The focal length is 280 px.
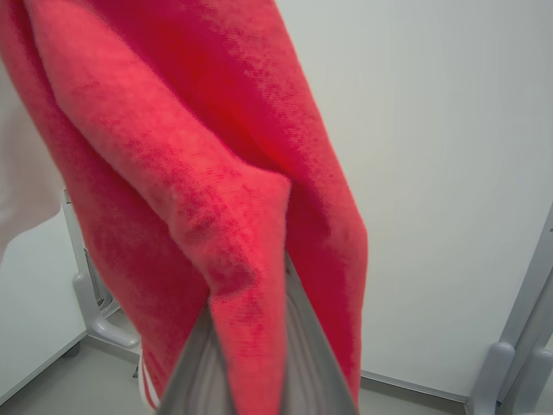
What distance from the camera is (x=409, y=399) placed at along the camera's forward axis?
0.65 meters

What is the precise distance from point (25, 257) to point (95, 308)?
221mm

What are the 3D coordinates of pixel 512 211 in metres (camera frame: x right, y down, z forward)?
(0.372, 0.007, 0.477)

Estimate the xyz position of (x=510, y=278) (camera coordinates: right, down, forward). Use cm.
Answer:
(39.0, 11.8, 50.4)

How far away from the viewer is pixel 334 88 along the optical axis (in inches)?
18.81

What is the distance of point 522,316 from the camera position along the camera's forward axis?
0.51 meters

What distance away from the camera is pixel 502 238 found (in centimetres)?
49.2

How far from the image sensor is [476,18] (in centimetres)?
40.3

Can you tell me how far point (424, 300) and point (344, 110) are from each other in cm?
37.7

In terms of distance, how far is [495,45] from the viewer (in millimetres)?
411

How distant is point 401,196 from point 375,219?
0.06m

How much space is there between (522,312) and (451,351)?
0.451 ft

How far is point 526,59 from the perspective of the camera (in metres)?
0.41

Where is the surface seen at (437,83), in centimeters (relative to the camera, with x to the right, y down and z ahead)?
(24.0, -18.6, 44.4)

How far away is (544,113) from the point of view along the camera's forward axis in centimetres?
42.7

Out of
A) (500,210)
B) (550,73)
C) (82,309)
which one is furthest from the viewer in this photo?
(82,309)

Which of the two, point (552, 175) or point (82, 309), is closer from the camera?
point (552, 175)

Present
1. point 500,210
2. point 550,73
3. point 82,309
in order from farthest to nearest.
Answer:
point 82,309 > point 500,210 > point 550,73

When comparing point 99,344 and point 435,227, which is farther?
point 99,344

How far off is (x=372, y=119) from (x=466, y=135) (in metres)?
0.14

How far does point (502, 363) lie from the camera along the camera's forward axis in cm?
52.6

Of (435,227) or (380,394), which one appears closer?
(435,227)

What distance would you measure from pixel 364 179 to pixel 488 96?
0.21 m
